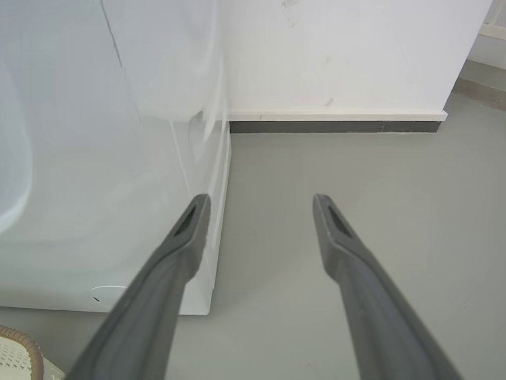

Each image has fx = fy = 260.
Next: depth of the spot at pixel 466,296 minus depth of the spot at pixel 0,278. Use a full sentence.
The spot at pixel 466,296 is more remote from the camera than the spot at pixel 0,278 by 12 centimeters.
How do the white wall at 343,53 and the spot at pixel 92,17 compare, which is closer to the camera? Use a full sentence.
Between the white wall at 343,53 and the spot at pixel 92,17, the one that comes first in depth is the spot at pixel 92,17.
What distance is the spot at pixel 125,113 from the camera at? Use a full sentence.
In camera coordinates, the spot at pixel 125,113 has a depth of 17 centimeters.
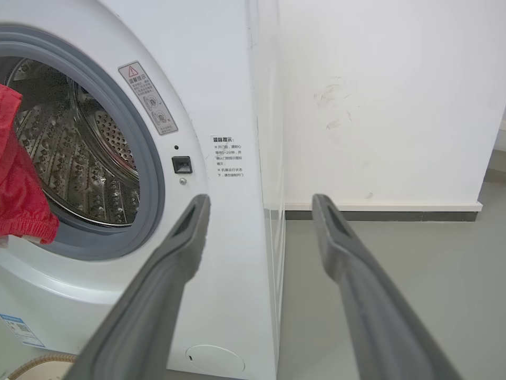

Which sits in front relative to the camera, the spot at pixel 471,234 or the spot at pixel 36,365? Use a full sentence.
Weighing the spot at pixel 471,234 against the spot at pixel 36,365 for camera distance, the nearer is the spot at pixel 36,365.
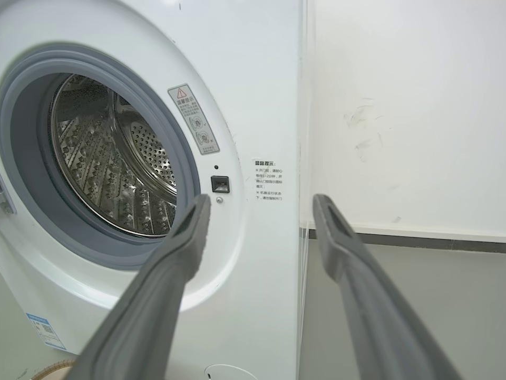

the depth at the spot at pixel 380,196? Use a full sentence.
Relative to the camera, the spot at pixel 380,196 sits at a depth of 88 centimeters.
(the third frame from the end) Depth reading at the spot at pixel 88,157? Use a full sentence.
The spot at pixel 88,157 is at a depth of 19 centimeters.
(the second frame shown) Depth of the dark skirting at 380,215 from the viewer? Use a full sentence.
The camera's distance to the dark skirting at 380,215 comes out to 96 centimeters.
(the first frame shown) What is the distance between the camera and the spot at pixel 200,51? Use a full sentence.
The camera sees the spot at pixel 200,51 at a depth of 37 centimeters.
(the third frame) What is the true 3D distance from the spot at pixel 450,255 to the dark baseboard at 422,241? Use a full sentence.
As the crow flies, the spot at pixel 450,255 to the dark baseboard at 422,241 is 9 centimeters.
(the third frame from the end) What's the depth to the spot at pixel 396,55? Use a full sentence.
The camera's distance to the spot at pixel 396,55 comes out to 69 centimeters.
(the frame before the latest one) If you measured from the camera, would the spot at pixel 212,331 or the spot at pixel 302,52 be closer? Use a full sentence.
Looking at the spot at pixel 212,331 and the spot at pixel 302,52, what sits nearer the lens is the spot at pixel 212,331.
